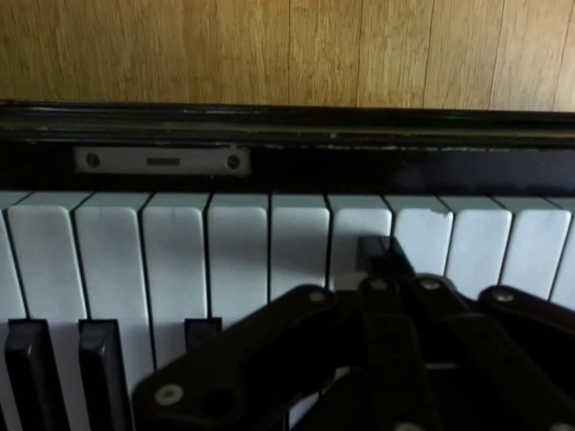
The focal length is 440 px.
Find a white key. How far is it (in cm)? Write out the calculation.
Location: (173, 226)
Opposite edges: (148, 280), (206, 280)
Span in pixels = 206 − 148 = 58 px
True span ≈ 2.2 cm
Distance = focal length × true span / span in pixels = 440 × 2.2 / 58 = 16.7 cm
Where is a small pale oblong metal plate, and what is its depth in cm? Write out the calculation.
Location: (141, 160)
Opposite edges: (75, 160), (249, 162)
Span in pixels = √((249 − 75)² + (162 − 160)²) = 174 px
True span ≈ 6.8 cm
Distance = focal length × true span / span in pixels = 440 × 6.8 / 174 = 17.2 cm
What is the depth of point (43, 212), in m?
0.159
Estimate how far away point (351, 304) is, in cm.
12.7
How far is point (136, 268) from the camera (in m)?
0.169
